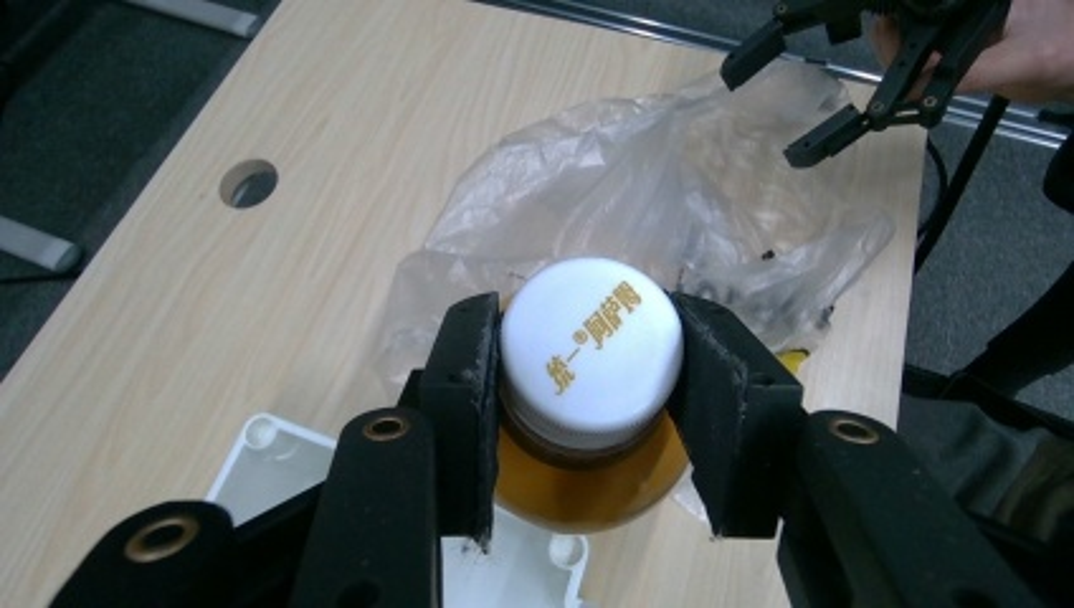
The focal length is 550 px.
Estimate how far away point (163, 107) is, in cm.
142.7
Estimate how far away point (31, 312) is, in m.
1.239
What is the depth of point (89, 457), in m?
0.375
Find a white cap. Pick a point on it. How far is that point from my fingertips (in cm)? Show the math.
Where the fingertips would meet: pixel (584, 340), depth ≈ 11.4 cm
White cap: pixel (591, 333), depth ≈ 9.2 cm
Ahead = object depth − fingertip depth = 9.2 − 11.4 = -2.2 cm
Right of the fingertips ≈ -0.1 cm
Down from the fingertips ≈ -0.3 cm
Straight-line distance = √(ahead² + right² + down²) = √((-2.2)² + (-0.1)² + (-0.3)²) = 2.2 cm
